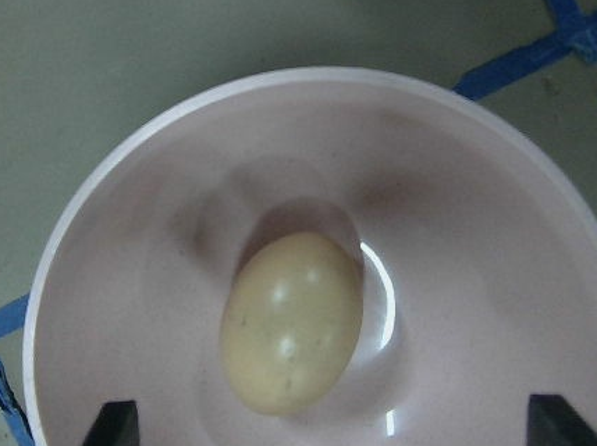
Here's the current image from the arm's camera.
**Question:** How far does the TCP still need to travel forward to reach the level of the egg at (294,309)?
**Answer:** Something like 0.028 m.

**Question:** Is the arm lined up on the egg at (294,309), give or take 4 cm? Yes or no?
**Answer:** yes

